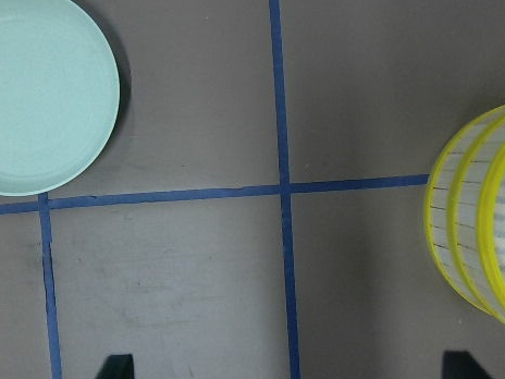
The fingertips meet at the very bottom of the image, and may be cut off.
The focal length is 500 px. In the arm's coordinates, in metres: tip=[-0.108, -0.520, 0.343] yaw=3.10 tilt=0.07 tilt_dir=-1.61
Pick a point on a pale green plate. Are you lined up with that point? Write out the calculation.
Pale green plate: pixel (14, 81)
Going straight down, the gripper lands at: (258, 227)
Error right in the picture ≈ -0.238 m
Error up in the picture ≈ 0.148 m
Picture right, in the arm's axes = (cos(yaw), sin(yaw)) = (cos(3.10), sin(3.10)) = (-0.999, 0.042)
Picture up, in the arm's axes = (-sin(yaw), cos(yaw)) = (-0.042, -0.999)
Move = error right · picture right + error up · picture up = -0.238 · (-0.999, 0.042) + 0.148 · (-0.042, -0.999) = (0.232, -0.158) m
Goal = tip + move = (-0.108, -0.520) + (0.232, -0.158) = (0.124, -0.678) m
Length of the move = √(0.232² + (-0.158)²) = 0.281 m
Lined up (within 0.02 m)? 0.281 ≥ 0.02, so no
